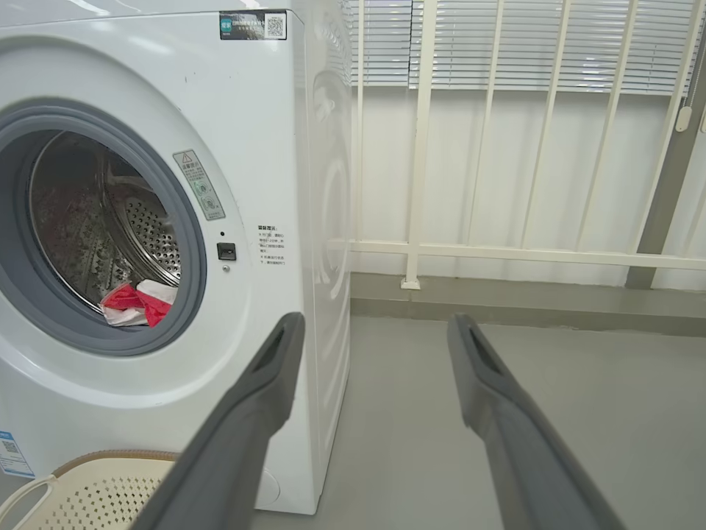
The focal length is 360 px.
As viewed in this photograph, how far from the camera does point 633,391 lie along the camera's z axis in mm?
908

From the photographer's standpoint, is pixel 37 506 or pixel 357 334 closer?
pixel 37 506

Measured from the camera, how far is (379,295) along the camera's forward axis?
4.427ft

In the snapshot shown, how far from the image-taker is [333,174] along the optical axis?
59.4 centimetres

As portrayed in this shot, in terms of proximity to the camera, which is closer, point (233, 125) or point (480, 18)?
point (233, 125)

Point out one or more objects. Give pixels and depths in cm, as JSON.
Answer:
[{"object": "cream basket", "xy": [88, 492], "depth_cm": 54.2}, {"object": "white railing", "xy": [557, 255], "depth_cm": 133.4}, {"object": "white washing machine", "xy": [248, 111], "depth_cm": 38.4}]

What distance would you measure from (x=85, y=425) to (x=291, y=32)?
637 millimetres

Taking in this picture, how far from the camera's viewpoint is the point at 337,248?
0.66 m

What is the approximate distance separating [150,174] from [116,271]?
51.8 centimetres

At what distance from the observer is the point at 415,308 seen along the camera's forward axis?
130.5 centimetres

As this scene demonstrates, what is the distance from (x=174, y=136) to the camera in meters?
0.42

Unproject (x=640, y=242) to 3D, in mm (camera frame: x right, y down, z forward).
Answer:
(1113, -89, 1355)

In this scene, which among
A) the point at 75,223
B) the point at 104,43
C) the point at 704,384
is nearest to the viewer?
the point at 104,43

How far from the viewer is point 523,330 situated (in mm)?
1243

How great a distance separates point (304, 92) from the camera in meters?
0.41

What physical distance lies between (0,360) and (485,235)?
1.43 metres

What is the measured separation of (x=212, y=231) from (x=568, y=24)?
4.317 ft

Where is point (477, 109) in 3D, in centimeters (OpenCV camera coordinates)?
(44.8, -56.1, 133.0)
